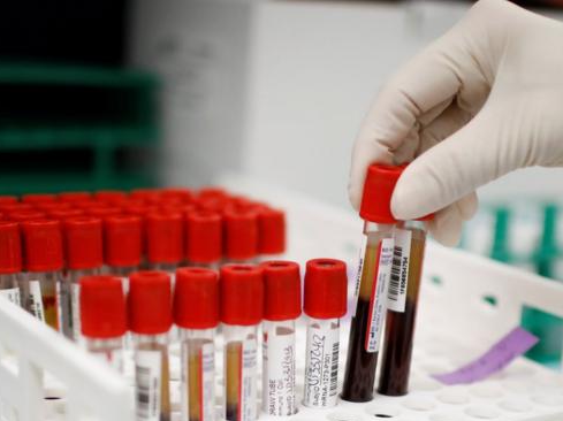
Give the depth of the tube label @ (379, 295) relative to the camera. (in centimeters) 58 cm.
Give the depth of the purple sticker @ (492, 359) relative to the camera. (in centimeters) 63 cm.
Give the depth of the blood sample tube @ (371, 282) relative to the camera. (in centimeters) 58 cm.
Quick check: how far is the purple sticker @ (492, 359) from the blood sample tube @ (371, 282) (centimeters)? 8 cm.
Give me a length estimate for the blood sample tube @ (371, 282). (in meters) 0.09 m.
